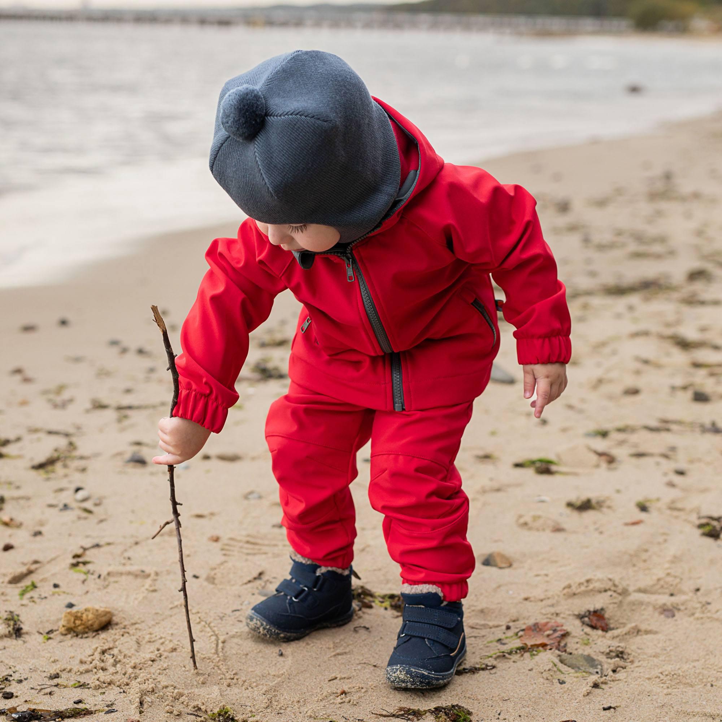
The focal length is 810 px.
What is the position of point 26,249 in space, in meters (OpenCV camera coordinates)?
(-2.46, -0.82, 5.93)

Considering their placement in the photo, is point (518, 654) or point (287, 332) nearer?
point (518, 654)

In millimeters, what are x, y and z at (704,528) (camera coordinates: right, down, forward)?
(1077, 526, 2527)

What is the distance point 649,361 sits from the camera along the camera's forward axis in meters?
3.85

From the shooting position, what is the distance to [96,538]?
97.6 inches

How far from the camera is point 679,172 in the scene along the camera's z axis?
29.5 ft

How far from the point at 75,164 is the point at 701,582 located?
28.3ft

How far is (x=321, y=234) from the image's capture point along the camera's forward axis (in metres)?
1.67

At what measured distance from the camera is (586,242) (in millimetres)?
6020

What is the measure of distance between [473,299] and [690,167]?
8402mm

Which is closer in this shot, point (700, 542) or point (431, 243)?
point (431, 243)

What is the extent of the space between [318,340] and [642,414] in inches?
73.9

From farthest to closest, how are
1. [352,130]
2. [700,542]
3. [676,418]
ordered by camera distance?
[676,418] > [700,542] > [352,130]

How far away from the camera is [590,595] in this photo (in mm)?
2250

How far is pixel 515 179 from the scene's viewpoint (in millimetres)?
8805

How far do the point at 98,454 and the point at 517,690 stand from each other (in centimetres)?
179

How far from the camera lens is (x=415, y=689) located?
1897mm

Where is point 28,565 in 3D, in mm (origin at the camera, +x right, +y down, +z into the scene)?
(-957, 589, 2322)

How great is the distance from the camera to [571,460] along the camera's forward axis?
3.00m

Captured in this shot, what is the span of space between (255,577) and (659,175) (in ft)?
26.0

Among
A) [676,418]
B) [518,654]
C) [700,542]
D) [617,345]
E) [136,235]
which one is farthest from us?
[136,235]

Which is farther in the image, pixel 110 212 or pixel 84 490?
pixel 110 212

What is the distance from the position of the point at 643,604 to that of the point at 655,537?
1.14ft
